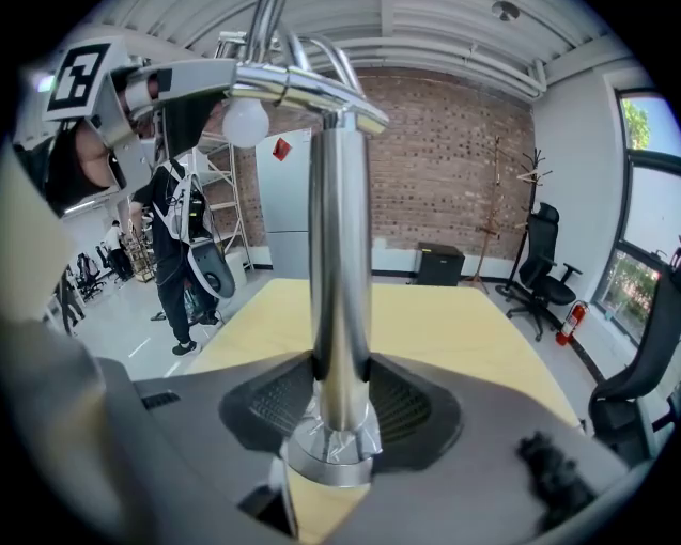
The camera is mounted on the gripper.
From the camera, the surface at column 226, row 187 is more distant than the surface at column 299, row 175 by 0.7 m.
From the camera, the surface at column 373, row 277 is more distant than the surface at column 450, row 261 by 0.7 m.
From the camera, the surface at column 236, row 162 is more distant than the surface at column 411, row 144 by 0.4 m.
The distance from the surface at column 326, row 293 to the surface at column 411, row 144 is 2.0 m.
